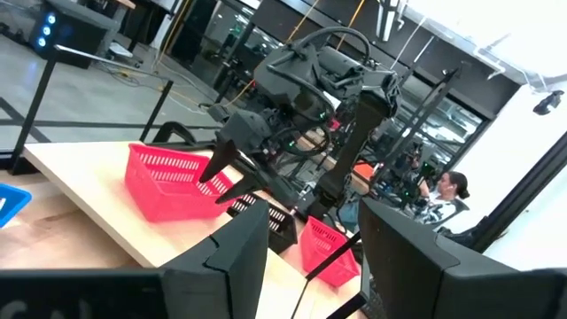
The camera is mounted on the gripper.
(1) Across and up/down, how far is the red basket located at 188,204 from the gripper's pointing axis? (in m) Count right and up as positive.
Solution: (-0.151, -0.140)
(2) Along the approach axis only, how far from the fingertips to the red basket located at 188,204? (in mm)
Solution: 266
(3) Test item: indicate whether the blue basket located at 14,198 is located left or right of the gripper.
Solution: left
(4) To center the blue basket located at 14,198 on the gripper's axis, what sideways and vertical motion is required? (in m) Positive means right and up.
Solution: (-0.280, -0.074)
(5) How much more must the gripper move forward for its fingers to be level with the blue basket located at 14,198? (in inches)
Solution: 6.1
